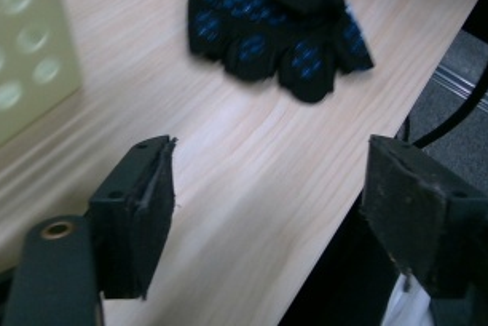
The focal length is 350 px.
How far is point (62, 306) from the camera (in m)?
0.05
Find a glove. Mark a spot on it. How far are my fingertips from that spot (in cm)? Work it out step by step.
Where the fingertips would meet: at (272, 157), depth ≈ 11.4 cm
Glove: at (271, 19), depth ≈ 17.1 cm
Forward = object depth - fingertip depth = 17.1 - 11.4 = 5.7 cm
Right of the fingertips ≈ 0.5 cm
Down from the fingertips ≈ -6.4 cm
Total distance = √(forward² + right² + down²) = √(5.7² + 0.5² + (-6.4)²) = 8.6 cm
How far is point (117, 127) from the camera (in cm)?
13.7
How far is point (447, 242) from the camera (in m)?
0.07
